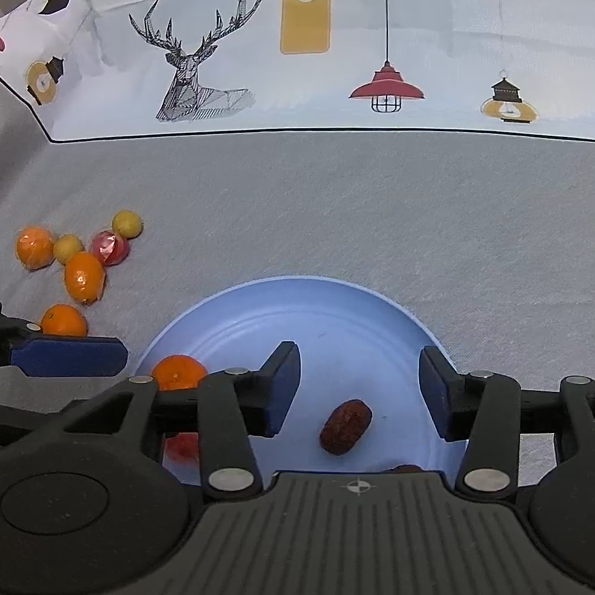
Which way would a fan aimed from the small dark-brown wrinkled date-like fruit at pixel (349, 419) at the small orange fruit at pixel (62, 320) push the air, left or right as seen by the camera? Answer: Left.
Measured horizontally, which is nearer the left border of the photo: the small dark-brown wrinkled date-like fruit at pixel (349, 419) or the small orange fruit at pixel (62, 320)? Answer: The small orange fruit.
